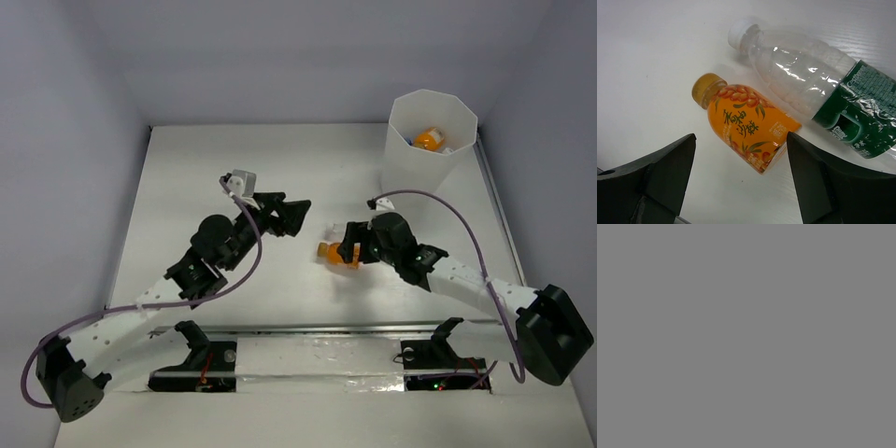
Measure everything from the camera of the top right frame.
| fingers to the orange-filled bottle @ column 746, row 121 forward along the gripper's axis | 1.4 centimeters |
